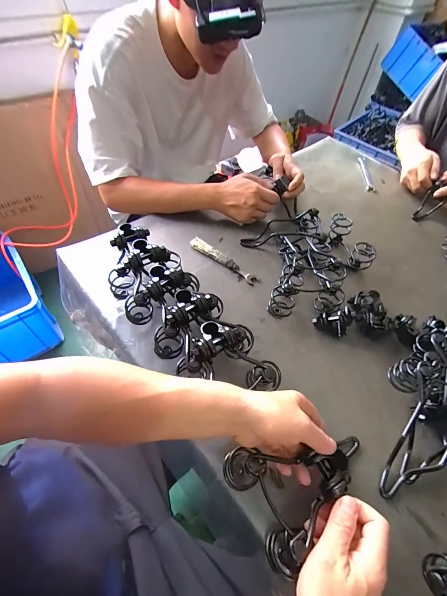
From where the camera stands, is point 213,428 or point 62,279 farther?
point 62,279

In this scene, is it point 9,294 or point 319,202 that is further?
point 9,294

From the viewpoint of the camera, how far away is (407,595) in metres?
0.317

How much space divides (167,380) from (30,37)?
1371 millimetres

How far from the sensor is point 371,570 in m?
0.260

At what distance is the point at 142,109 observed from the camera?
0.730m

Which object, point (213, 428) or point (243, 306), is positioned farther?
point (243, 306)

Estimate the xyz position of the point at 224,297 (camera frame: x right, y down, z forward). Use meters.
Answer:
(0.002, -0.001, 0.540)

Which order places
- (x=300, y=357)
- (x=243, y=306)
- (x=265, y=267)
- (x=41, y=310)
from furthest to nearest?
(x=41, y=310) → (x=265, y=267) → (x=243, y=306) → (x=300, y=357)

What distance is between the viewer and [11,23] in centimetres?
89.0

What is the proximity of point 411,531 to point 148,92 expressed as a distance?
36.79 inches

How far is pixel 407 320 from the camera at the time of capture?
508mm

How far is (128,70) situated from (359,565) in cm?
87.6

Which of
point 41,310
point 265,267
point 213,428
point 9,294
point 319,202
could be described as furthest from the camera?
point 9,294

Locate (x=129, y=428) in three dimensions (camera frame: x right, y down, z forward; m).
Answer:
(-0.095, 0.131, 0.292)

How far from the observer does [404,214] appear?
74.5cm

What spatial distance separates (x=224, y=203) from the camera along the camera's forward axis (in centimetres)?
63.6

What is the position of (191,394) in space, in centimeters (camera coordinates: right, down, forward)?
(-3.3, 9.9, 29.9)

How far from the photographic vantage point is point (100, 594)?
0.312 metres

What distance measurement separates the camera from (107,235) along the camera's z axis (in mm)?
613

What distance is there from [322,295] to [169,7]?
581 mm

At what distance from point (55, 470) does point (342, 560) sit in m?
0.378

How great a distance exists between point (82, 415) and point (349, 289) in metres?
0.511
